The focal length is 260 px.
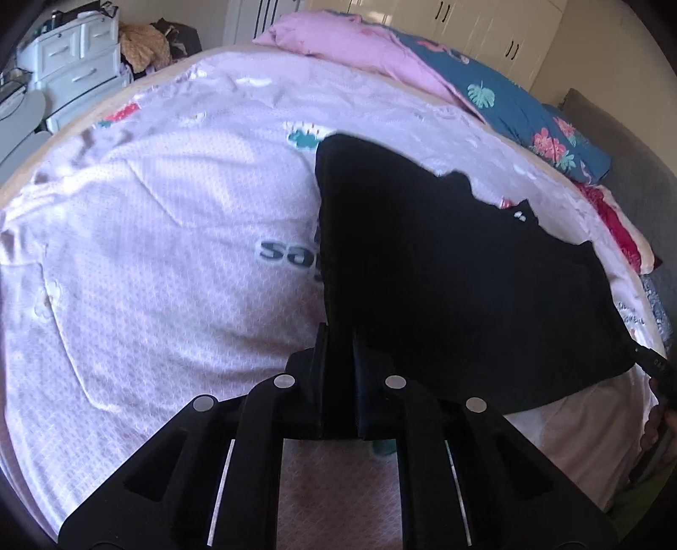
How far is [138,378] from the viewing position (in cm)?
9.5

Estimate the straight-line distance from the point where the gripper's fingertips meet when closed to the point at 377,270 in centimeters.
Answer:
4.3

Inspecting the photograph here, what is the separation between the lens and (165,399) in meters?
0.094

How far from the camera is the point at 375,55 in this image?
2.464 feet

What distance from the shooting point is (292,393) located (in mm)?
71

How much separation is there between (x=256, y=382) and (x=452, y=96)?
109.8cm

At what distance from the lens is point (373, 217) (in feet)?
0.542

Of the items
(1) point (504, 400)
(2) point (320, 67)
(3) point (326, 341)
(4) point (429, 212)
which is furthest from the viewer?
(2) point (320, 67)

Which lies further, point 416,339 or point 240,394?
point 416,339

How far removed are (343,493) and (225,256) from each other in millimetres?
150

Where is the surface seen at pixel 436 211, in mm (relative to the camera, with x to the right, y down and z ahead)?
(81, -48, 202)

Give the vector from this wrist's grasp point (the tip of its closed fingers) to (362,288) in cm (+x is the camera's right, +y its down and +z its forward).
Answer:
(1.3, -2.5, 0.3)

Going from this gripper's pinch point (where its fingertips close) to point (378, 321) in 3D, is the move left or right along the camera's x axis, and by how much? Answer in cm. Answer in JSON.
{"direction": "right", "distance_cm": 2.0}

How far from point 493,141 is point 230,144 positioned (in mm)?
584

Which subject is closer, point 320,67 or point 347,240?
point 347,240

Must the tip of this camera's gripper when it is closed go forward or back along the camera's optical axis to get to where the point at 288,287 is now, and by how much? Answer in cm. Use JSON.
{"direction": "forward", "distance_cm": 2.4}

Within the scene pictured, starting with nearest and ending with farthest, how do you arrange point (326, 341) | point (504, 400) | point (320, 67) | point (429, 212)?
point (326, 341), point (504, 400), point (429, 212), point (320, 67)

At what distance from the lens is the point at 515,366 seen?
0.468ft

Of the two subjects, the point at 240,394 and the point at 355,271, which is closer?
the point at 240,394

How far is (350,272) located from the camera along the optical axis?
135 millimetres

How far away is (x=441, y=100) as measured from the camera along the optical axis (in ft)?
2.561

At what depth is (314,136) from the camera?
25.9cm

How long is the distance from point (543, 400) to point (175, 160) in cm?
36.1

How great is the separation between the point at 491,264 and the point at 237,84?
1.500ft

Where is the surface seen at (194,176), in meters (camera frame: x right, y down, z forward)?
(-0.118, -0.077, 0.182)

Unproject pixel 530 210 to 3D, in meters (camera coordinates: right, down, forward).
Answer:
(0.271, -0.083, 0.288)

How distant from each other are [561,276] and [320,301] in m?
0.280
